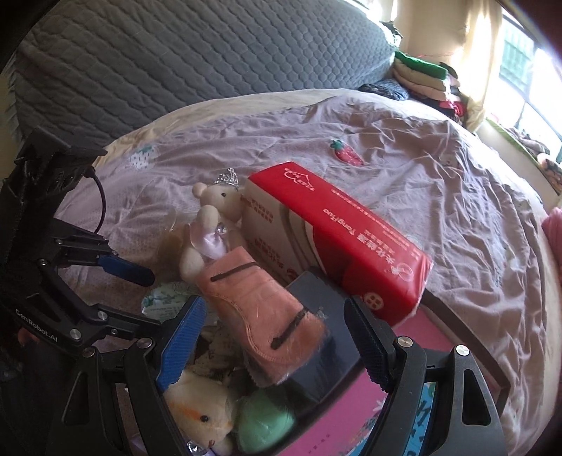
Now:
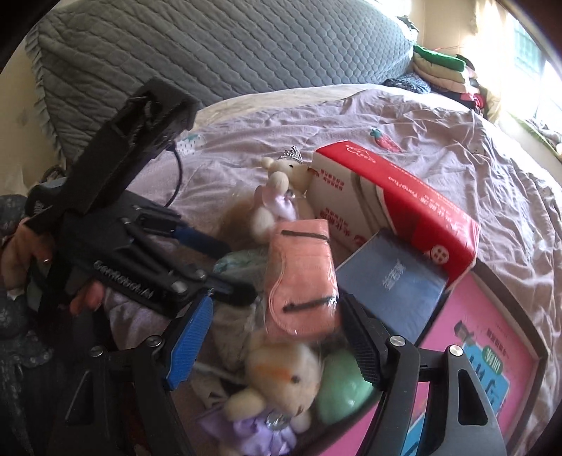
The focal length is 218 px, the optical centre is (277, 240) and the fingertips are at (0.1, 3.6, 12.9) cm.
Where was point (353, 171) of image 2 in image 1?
[282, 203]
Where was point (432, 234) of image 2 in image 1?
[366, 279]
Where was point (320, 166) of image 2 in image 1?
[251, 195]
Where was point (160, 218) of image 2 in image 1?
[85, 250]
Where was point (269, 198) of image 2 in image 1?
[197, 238]
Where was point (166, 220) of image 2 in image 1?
[93, 251]
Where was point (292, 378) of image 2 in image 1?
[201, 417]
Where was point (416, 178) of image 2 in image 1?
[360, 207]
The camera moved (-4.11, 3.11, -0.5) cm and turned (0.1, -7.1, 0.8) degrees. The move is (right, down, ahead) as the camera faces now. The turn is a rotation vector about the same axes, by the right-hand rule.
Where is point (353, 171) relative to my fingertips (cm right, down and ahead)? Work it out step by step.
In image 1: (282, 203)
Lens distortion: too large to triangulate
Estimated depth ≈ 17.6 cm
Right of the camera ≈ 6.7 cm
Down from the camera ≈ -6.1 cm
Offset = (right, down, depth) - fingertips = (6.7, -6.1, 17.6) - (0.1, 3.6, 12.9) = (6.6, -9.7, 4.7) cm
Would the fingertips close on that exact spot? no
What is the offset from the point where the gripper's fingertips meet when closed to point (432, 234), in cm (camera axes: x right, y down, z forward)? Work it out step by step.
In image 1: (366, 279)
Lens distortion: too large to triangulate
Estimated depth ≈ 13.7 cm
Right of the camera ≈ 12.1 cm
Down from the camera ≈ -0.4 cm
Offset = (right, down, depth) - fingertips = (12.1, -0.4, 13.7) - (0.1, 3.6, 12.9) = (12.0, -4.0, 0.8) cm
Would the fingertips close on that exact spot? no
